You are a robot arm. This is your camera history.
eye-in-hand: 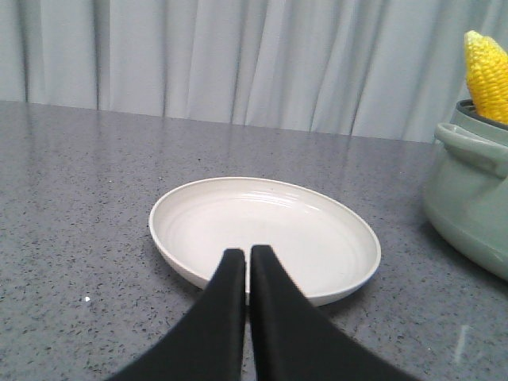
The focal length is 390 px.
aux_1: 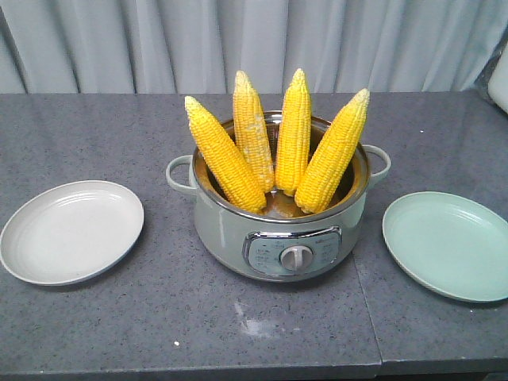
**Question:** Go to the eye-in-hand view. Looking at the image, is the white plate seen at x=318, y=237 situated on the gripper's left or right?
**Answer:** right

